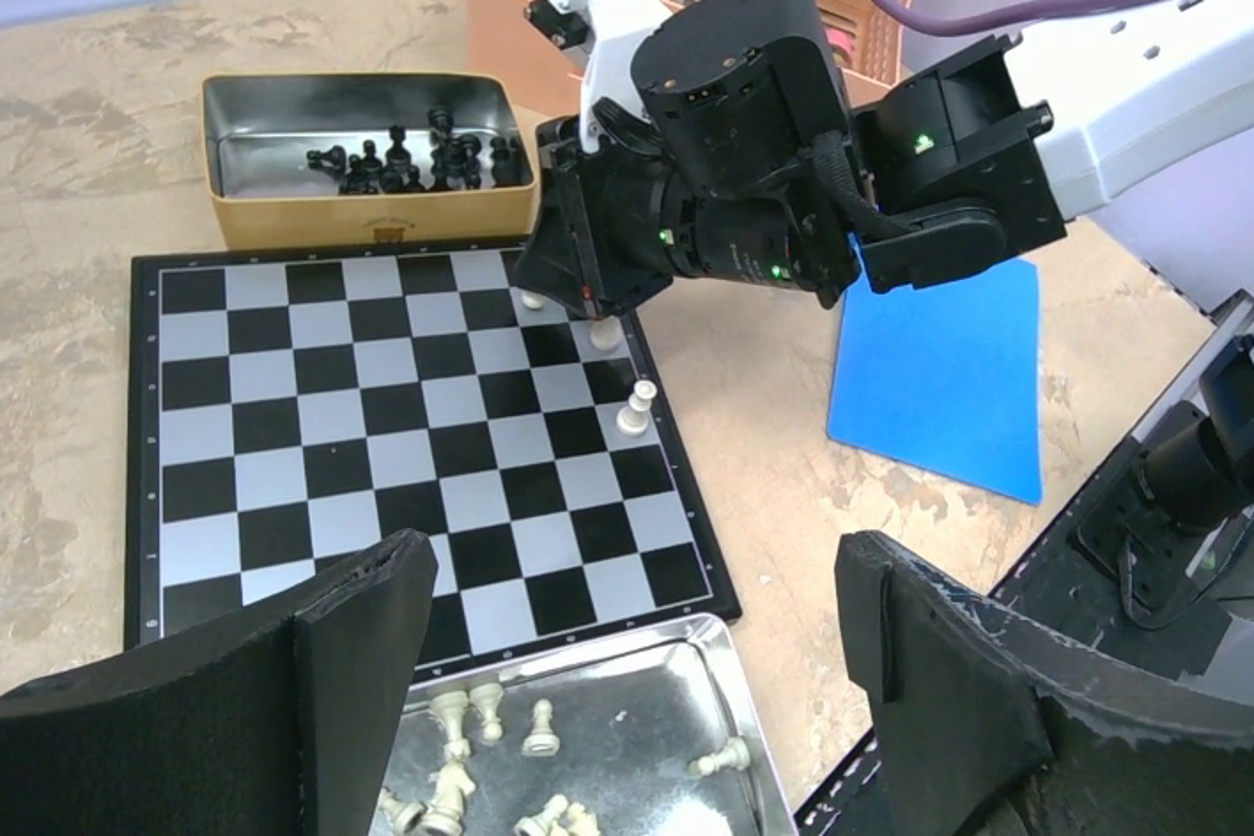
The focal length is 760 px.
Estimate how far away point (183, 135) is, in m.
0.499
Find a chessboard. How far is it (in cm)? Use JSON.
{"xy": [367, 402], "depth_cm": 41.6}
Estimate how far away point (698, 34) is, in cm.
27.2
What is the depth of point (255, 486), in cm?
37.7
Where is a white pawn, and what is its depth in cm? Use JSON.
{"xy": [633, 415], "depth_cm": 44.3}
